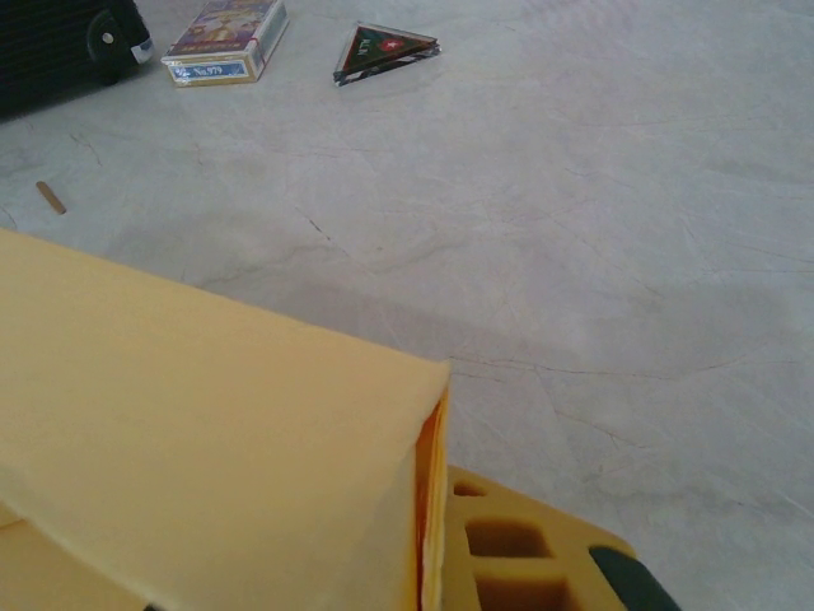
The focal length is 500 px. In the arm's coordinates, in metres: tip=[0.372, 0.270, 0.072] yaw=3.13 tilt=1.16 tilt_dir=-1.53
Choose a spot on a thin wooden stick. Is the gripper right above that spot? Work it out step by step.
Thin wooden stick: at (43, 187)
Spot straight below the gripper: (431, 568)
Gap right in the image ≈ -0.207 m
Gap up in the image ≈ 0.195 m
Image right, in the arm's axes = (cos(yaw), sin(yaw)) = (cos(3.13), sin(3.13)) = (-1.000, 0.012)
Image up, in the arm's axes = (-sin(yaw), cos(yaw)) = (-0.012, -1.000)
Move = gap right × image right + gap up × image up = -0.207 × (-1.000, 0.012) + 0.195 × (-0.012, -1.000) = (0.205, -0.197) m
Goal = tip + move = (0.372, 0.270) + (0.205, -0.197) = (0.577, 0.073) m
Distance to move = √(0.205² + (-0.197)²) = 0.284 m
Lined up (within 0.02 m)? 0.284 ≥ 0.02, so no
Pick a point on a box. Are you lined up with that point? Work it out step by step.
Box: at (227, 45)
Spot straight below the gripper: (431, 568)
Gap right in the image ≈ -0.117 m
Gap up in the image ≈ 0.299 m
Image right, in the arm's axes = (cos(yaw), sin(yaw)) = (cos(3.13), sin(3.13)) = (-1.000, 0.012)
Image up, in the arm's axes = (-sin(yaw), cos(yaw)) = (-0.012, -1.000)
Move = gap right × image right + gap up × image up = -0.117 × (-1.000, 0.012) + 0.299 × (-0.012, -1.000) = (0.113, -0.300) m
Goal = tip + move = (0.372, 0.270) + (0.113, -0.300) = (0.485, -0.030) m
Distance to move = √(0.113² + (-0.300)²) = 0.321 m
Lined up (within 0.02 m)? 0.321 ≥ 0.02, so no
